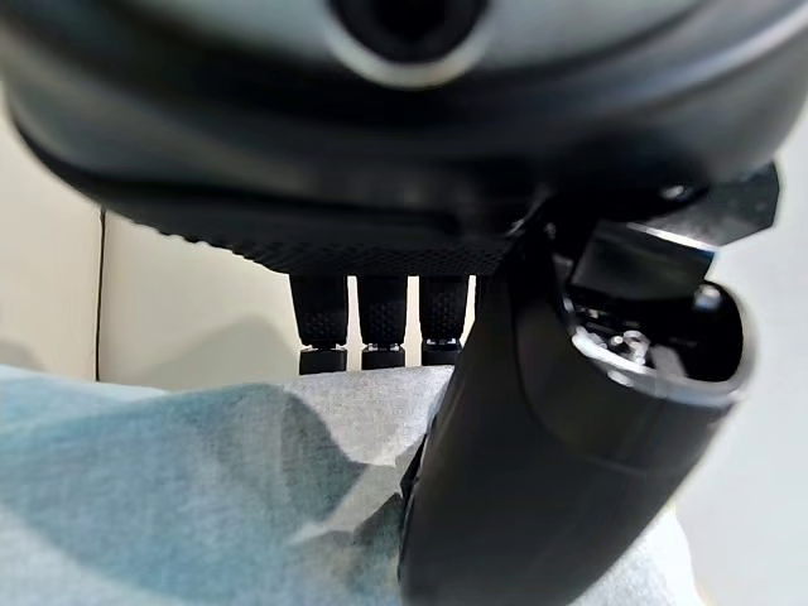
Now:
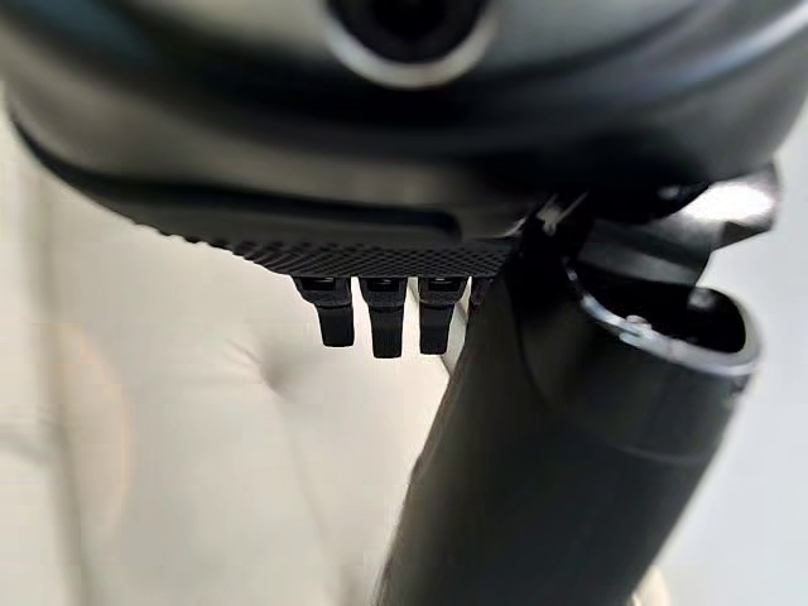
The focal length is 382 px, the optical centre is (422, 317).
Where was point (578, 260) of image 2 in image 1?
moved
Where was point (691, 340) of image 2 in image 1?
on the gripper
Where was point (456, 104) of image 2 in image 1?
on the gripper
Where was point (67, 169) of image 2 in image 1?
on the gripper
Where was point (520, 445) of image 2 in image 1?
on the gripper
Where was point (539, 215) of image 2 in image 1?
on the gripper
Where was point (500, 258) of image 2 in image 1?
on the gripper
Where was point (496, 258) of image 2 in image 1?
on the gripper
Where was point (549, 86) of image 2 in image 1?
on the gripper
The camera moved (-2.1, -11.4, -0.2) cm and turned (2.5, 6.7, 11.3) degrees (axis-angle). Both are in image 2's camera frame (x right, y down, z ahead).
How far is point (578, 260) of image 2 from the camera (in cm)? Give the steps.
Match in image 1: it moved, so can't triangulate
Depth ≈ 6.1 cm
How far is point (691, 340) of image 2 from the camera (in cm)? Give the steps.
Match in image 1: it moves with the camera, so can't triangulate
Depth ≈ 6.2 cm
